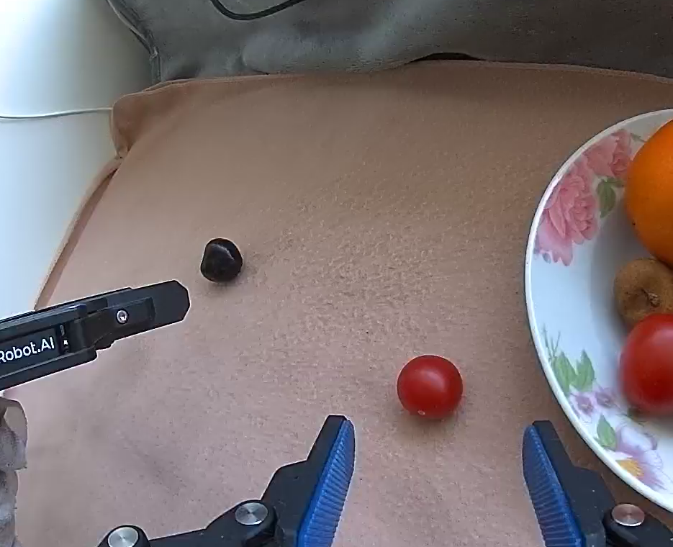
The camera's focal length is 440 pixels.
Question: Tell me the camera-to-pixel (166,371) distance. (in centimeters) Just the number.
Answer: 25

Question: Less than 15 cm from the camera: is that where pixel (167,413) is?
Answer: No.

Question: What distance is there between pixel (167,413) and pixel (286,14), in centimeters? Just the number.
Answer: 27

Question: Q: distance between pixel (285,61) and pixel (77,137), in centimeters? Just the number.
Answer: 23

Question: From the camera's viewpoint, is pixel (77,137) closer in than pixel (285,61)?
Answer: No.

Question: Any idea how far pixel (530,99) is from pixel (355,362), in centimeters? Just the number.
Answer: 17

